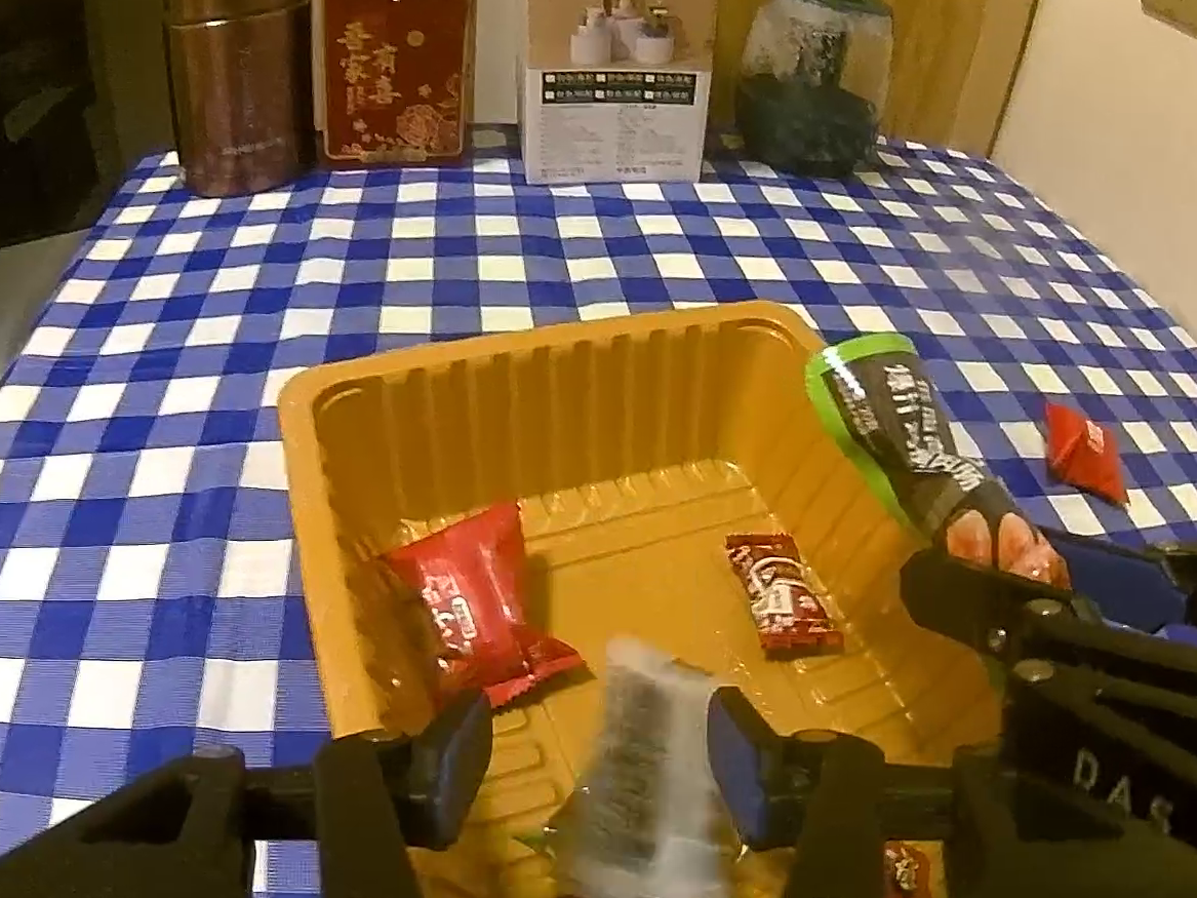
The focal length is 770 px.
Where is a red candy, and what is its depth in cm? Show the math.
Location: (466, 568)
Edges: (447, 527), (518, 695)
Span in the image = √((518 - 447)² + (695 - 527)²) = 182 px
Real span ≈ 6.1 cm
Depth = focal length × real span / span in the image = 770 × 6.1 / 182 = 25.8 cm
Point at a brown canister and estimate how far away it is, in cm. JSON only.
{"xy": [238, 3], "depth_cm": 39.6}
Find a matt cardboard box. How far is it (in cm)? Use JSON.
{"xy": [620, 7], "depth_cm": 43.5}
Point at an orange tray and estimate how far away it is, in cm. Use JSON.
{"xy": [642, 438], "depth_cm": 32.2}
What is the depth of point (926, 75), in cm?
63.7
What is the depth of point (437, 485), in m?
0.30
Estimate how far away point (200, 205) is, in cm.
47.4
